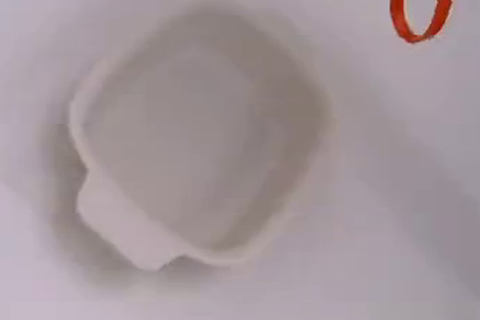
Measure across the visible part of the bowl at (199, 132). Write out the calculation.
Real span ≈ 14.4 cm
Edges: (102, 64), (281, 216)
Apparent span = √((281 − 102)² + (216 − 64)²) = 235 px
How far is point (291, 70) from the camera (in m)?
0.41
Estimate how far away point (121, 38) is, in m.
0.39
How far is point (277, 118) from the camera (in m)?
0.42
